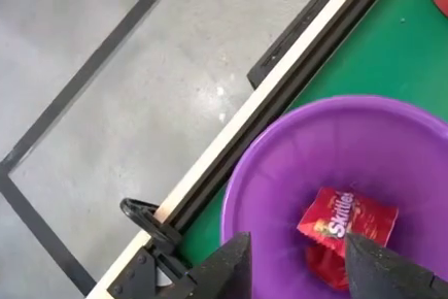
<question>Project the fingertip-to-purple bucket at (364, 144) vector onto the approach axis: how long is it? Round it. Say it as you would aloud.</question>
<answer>fifteen centimetres</answer>
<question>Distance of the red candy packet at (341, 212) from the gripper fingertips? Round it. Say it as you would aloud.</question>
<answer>eighteen centimetres</answer>
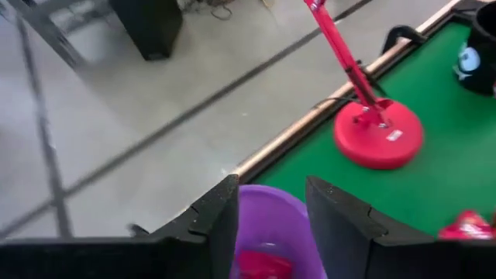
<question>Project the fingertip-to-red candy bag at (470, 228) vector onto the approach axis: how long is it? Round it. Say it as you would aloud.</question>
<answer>nineteen centimetres</answer>
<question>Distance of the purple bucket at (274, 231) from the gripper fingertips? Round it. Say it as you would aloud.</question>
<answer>twenty-seven centimetres</answer>
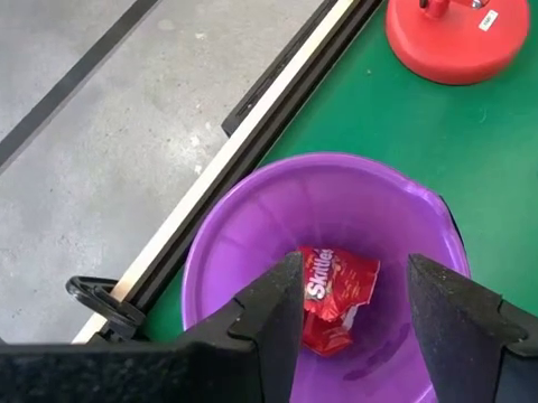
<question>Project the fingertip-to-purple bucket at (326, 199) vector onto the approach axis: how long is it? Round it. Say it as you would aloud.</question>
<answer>sixteen centimetres</answer>
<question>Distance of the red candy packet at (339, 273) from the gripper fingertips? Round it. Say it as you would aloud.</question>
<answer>nineteen centimetres</answer>
